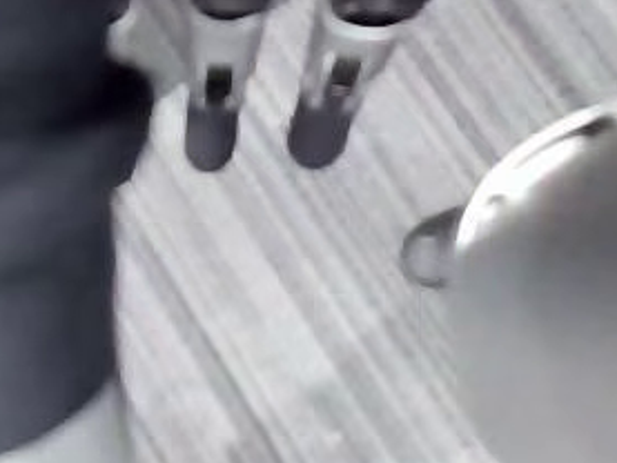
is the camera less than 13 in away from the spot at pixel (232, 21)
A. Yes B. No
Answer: A
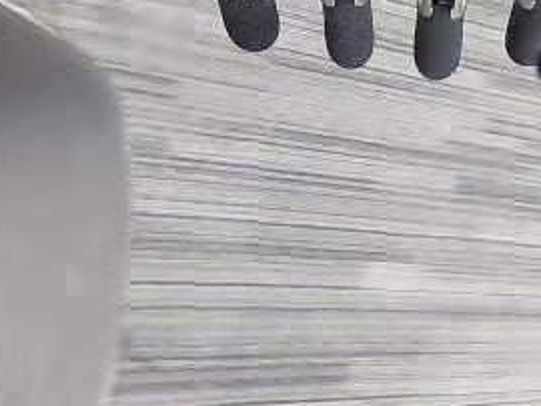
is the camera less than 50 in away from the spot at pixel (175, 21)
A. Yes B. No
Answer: A
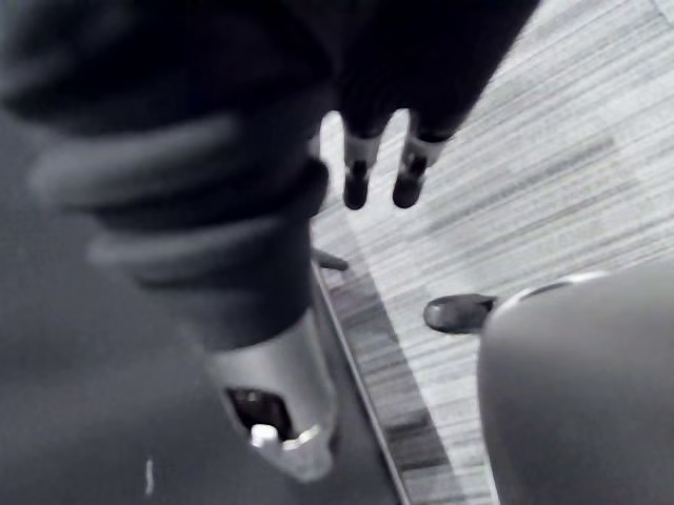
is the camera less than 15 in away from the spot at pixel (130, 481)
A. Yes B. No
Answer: A
